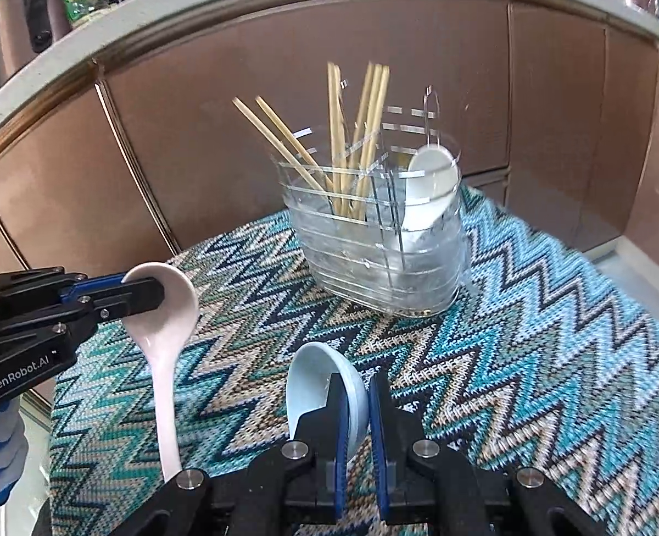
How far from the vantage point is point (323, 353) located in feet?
0.404

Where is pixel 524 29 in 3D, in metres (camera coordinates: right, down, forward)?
(0.294, -0.393, 0.371)

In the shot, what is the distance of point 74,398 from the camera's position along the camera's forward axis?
272mm

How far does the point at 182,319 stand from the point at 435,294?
17.7cm

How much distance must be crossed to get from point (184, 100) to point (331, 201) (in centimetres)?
25.7

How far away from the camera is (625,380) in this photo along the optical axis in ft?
0.570

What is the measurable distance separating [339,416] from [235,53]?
15.71 inches

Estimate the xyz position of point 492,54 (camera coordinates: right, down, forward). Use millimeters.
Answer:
(237, -333, 395)

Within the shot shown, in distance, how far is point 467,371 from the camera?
0.729ft

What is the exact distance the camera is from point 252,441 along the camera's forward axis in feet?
0.696

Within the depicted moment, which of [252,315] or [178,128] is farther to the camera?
[178,128]

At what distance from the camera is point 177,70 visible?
0.320 m

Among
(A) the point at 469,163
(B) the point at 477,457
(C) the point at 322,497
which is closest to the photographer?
(C) the point at 322,497

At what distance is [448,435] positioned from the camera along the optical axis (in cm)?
18.8

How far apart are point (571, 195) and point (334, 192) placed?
672 millimetres

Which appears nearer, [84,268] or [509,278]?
[509,278]

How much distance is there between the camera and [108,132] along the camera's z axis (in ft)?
1.088

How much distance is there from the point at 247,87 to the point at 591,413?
18.43 inches

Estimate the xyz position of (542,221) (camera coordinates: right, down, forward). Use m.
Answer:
(0.472, -0.114, 0.646)

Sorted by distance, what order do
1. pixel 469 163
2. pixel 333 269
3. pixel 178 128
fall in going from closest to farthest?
pixel 333 269 < pixel 178 128 < pixel 469 163

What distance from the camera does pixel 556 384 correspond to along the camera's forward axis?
0.634 ft

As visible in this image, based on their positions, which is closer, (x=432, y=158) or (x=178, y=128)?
(x=432, y=158)

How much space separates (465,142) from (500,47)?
175 mm
